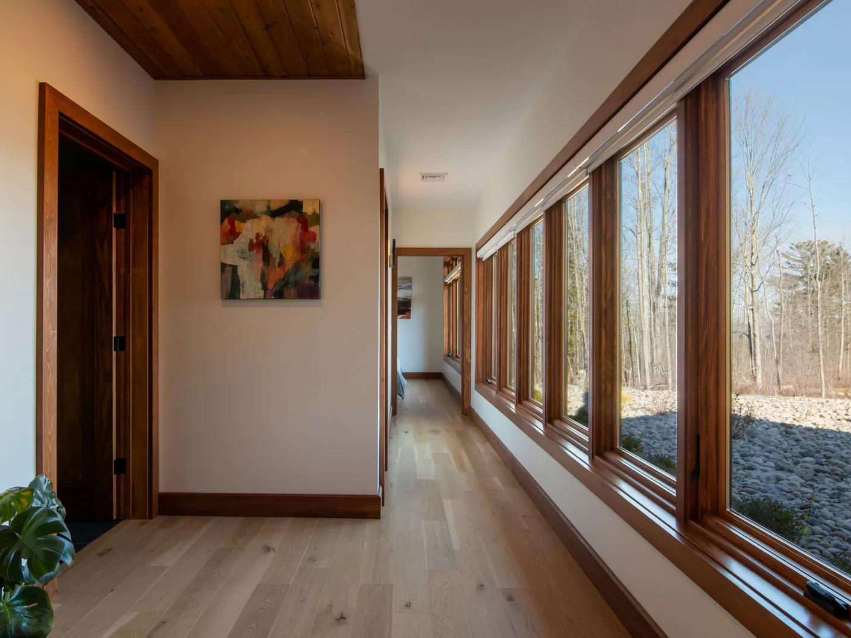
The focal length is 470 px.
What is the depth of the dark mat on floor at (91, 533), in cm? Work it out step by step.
Edges: (71, 536), (119, 521)
True size: about 29.0 cm
Size in pixels = sqrt((119 - 71)^2 + (536 - 521)^2) = 50 px
Distance = focal length * true size / size in pixels = 470 * 29.0 / 50 = 272.6 cm
